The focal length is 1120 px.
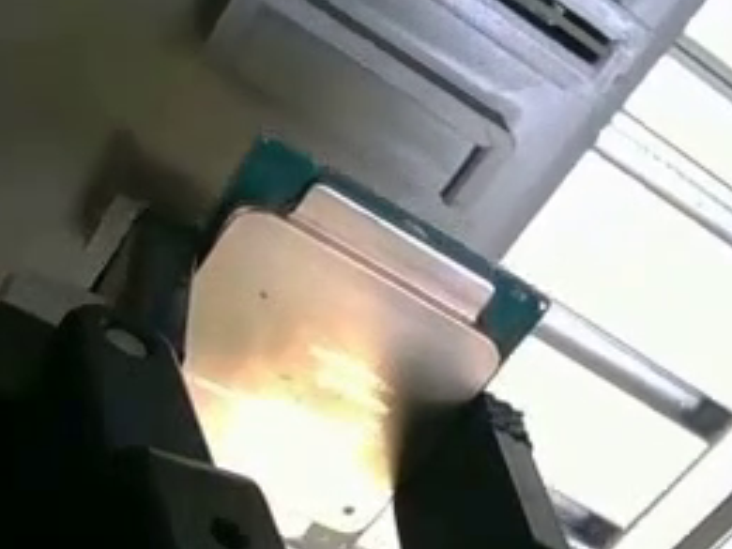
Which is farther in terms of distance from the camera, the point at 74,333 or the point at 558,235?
the point at 558,235

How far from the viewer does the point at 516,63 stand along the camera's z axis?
0.21 metres

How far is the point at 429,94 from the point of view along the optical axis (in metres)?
0.20

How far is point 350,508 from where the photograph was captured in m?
0.15

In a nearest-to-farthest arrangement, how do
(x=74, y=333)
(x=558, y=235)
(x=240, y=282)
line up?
(x=74, y=333)
(x=240, y=282)
(x=558, y=235)

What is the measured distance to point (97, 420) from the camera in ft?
0.31

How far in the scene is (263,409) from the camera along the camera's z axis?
147 mm

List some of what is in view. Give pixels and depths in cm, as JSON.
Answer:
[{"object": "cpu", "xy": [342, 358], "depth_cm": 14.4}]

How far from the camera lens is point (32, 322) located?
0.372 ft

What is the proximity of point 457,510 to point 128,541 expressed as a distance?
68 mm

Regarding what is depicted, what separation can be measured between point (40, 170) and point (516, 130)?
0.09 metres

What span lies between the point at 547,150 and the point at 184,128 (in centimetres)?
7.0

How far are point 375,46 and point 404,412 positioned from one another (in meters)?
0.08

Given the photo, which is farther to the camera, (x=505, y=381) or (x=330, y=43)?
(x=505, y=381)

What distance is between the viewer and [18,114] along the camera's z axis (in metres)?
0.21

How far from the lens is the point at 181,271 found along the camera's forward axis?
13.5cm

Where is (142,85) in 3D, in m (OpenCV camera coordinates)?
(-0.042, -0.035, 0.210)

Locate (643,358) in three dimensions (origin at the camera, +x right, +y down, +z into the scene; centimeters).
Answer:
(6.2, 2.0, 25.6)
